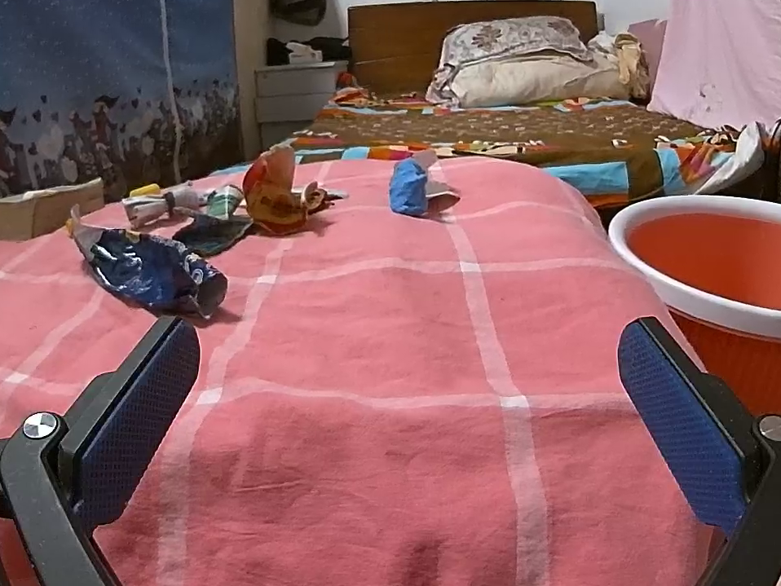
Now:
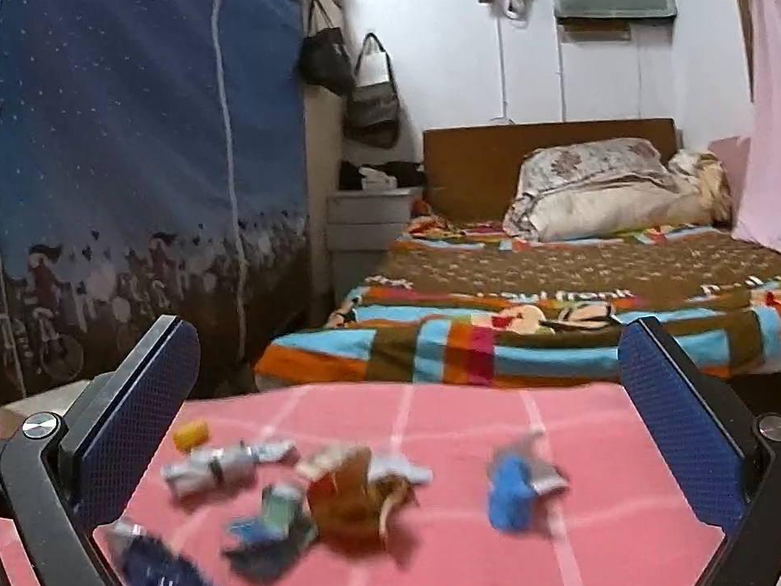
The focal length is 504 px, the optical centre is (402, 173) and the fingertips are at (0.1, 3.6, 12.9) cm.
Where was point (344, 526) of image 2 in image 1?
[273, 217]
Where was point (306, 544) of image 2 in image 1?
[241, 233]
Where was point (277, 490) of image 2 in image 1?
[219, 193]
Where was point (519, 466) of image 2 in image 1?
[415, 163]
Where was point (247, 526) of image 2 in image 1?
[194, 223]
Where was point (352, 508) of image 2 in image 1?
[278, 200]
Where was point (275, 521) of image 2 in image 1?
[217, 212]
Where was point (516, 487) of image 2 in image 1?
[411, 177]
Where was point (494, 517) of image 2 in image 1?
[395, 204]
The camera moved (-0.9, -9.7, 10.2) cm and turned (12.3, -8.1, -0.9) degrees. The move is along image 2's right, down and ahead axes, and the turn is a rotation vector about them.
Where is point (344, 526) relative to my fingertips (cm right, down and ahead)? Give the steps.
Same point in image 1: (273, 217)
Lens distortion: too large to triangulate
Depth by eye ≈ 22.6 cm
Right of the camera ≈ -3.2 cm
Down from the camera ≈ 19.4 cm
From the fingertips = (right, down, depth) − fingertips = (-3.2, 19.4, 22.6) − (0.1, 3.6, 12.9) = (-3.3, 15.8, 9.7) cm
If I closed now, would that point be between the fingertips? no
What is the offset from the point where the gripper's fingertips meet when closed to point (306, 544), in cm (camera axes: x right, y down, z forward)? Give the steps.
Same point in image 1: (241, 233)
Lens distortion: too large to triangulate
Depth by eye ≈ 21.6 cm
Right of the camera ≈ -5.3 cm
Down from the camera ≈ 20.3 cm
From the fingertips = (right, down, depth) − fingertips = (-5.3, 20.3, 21.6) − (0.1, 3.6, 12.9) = (-5.4, 16.7, 8.7) cm
If I closed now, would that point be between the fingertips? no
